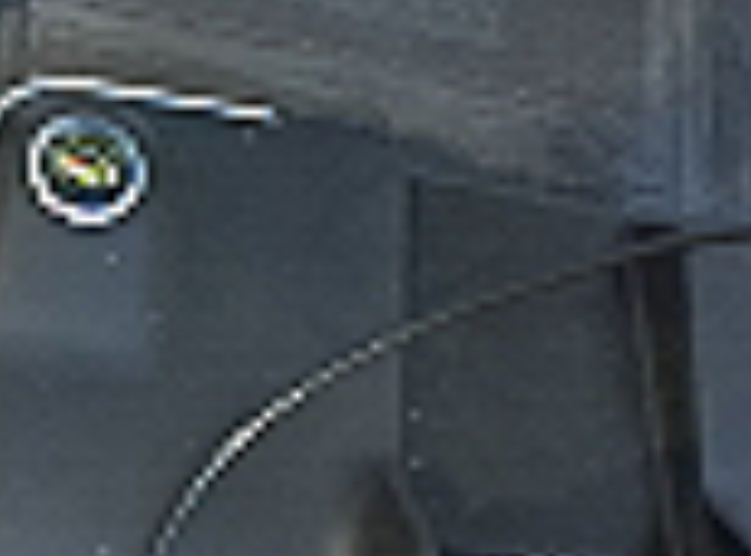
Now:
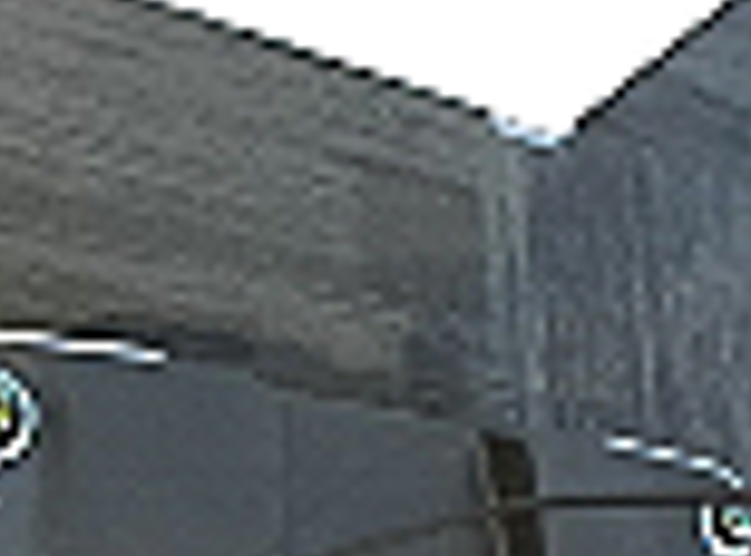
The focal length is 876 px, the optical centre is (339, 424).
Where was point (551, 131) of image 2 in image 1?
out of view
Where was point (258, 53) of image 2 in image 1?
out of view
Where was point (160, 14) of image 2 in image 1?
out of view
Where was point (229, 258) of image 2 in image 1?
[359, 44]
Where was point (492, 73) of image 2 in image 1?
out of view
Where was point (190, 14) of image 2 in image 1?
out of view
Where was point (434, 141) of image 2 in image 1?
out of view
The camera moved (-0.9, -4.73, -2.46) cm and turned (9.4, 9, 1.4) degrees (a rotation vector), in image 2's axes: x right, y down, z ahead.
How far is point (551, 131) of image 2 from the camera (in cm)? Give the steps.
Same point in image 1: out of view, so can't triangulate
Depth by eye ≈ 112.1 cm
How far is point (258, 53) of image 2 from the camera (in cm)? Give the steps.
Same point in image 1: out of view, so can't triangulate
Depth by eye ≈ 93.2 cm
